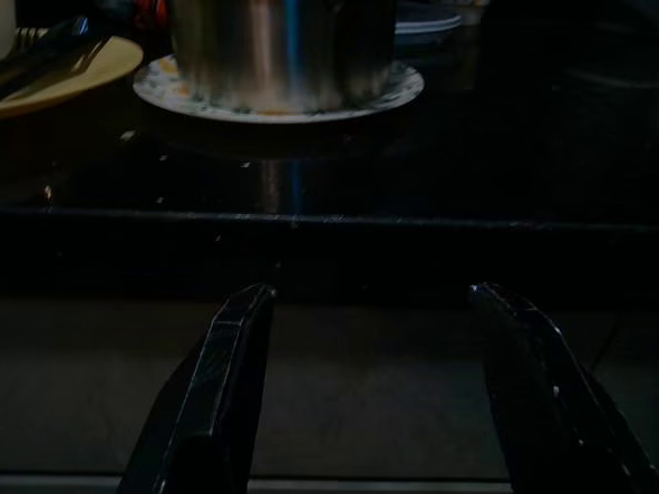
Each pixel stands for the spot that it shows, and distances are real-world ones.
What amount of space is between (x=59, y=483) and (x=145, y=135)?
27.6 cm

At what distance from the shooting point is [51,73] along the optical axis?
306mm

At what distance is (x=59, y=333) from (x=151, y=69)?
180mm

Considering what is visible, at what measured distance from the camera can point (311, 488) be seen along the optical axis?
1.133 ft

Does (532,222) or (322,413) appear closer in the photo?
(532,222)

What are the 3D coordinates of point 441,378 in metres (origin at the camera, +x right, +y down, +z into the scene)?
(0.067, 0.079, 0.272)

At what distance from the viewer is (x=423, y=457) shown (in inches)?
12.61

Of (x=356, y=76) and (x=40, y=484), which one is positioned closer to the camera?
(x=356, y=76)

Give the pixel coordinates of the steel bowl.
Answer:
[281, 44]

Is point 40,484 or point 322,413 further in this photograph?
point 40,484

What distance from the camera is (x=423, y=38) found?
0.479 metres

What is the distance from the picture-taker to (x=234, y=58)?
0.846 feet

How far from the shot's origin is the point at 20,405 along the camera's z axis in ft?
0.968

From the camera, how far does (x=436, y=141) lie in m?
0.257

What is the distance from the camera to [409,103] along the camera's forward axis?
311mm

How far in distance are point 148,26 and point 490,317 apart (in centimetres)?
48.4

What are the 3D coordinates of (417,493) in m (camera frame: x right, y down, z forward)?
(0.067, 0.188, 0.345)

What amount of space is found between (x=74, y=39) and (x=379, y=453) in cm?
37.2
